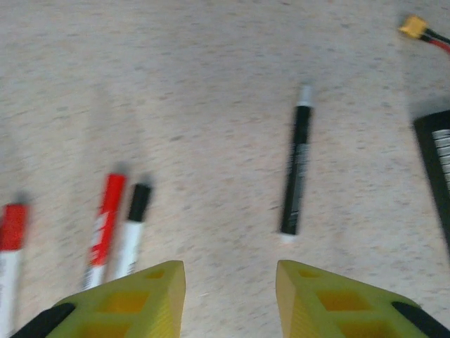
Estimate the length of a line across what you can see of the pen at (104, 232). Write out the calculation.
Physical span ≈ 1.5 cm
Edges: (93, 230), (112, 234)
Span in pixels = √((112 - 93)² + (234 - 230)²) = 19 px
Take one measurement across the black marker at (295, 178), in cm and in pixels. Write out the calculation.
Physical span ≈ 13.6 cm
Edges: (288, 241), (306, 86)
Span in pixels = √((306 - 288)² + (241 - 86)²) = 156 px
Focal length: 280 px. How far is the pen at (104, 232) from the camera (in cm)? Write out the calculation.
Depth = focal length × physical span / span in pixels = 280 × 1.5 / 19 = 22.1 cm
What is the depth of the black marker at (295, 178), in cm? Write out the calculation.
Depth = focal length × physical span / span in pixels = 280 × 13.6 / 156 = 24.4 cm
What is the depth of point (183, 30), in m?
0.250
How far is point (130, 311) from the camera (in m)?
0.072
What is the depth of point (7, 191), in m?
0.242
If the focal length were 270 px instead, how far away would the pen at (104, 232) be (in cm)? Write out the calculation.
Depth = focal length × physical span / span in pixels = 270 × 1.5 / 19 = 21.3 cm
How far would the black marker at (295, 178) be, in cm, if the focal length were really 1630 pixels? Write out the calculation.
Depth = focal length × physical span / span in pixels = 1630 × 13.6 / 156 = 142.1 cm
